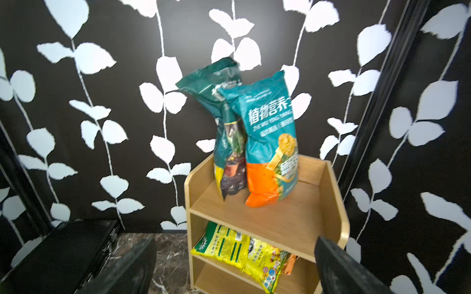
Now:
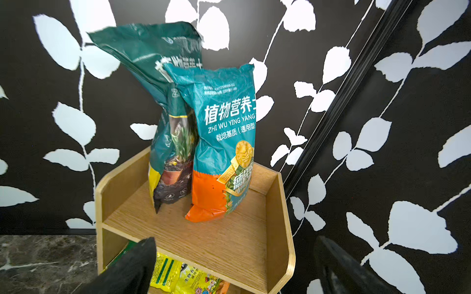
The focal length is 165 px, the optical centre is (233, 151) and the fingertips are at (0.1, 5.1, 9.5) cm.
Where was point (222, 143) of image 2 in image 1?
[266, 137]
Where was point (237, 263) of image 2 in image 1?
[295, 238]
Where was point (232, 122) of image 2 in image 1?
[272, 120]
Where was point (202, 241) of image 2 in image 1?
[262, 221]
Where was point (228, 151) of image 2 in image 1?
[272, 143]
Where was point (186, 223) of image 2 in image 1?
[247, 209]
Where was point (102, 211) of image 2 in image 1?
[189, 199]
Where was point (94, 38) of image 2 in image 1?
[178, 85]
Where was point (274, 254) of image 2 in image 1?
[330, 229]
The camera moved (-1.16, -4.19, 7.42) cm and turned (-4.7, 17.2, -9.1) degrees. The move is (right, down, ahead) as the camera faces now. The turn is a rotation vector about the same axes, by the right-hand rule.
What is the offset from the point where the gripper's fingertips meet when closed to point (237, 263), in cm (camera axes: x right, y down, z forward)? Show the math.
Match in image 1: (295, 238)
Lens distortion: small
With the camera's turn undone = (295, 238) rotated by (4.7, -17.2, 9.1) degrees = (230, 222)
Shift in y = 222 - 263 = -41 px
Pixels from centre = 222 - 151 = 71 px
Depth = (focal length * move down - pixels from centre * move ahead) / shift = (165 * (-4.19) - 71 * 7.42) / (-41) = (-691.35 - 526.82) / (-41) = -1218.17 / (-41) = 29.7 cm
Right of the camera ~ 0.8 cm
Down from the camera ~ 18.8 cm
From the fingertips = (right, down, depth) - fingertips = (0.8, 18.8, 29.7) - (0.1, 5.1, 9.5) = (0.7, 13.7, 20.2) cm
Between the fingers? no
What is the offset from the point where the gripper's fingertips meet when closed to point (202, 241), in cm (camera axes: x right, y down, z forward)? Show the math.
Match in image 1: (262, 221)
Lens distortion: small
With the camera's turn undone = (262, 221) rotated by (4.7, -17.2, 9.1) degrees = (202, 205)
Shift in y = 205 - 241 = -36 px
Pixels from centre = 205 - 151 = 54 px
Depth = (focal length * move down - pixels from centre * move ahead) / shift = (165 * (-4.19) - 54 * 7.42) / (-36) = (-691.35 - 400.68) / (-36) = -1092.03 / (-36) = 30.3 cm
Right of the camera ~ -5.7 cm
Down from the camera ~ 15.5 cm
From the fingertips = (right, down, depth) - fingertips = (-5.7, 15.5, 30.3) - (0.1, 5.1, 9.5) = (-5.8, 10.4, 20.8) cm
Between the fingers? no
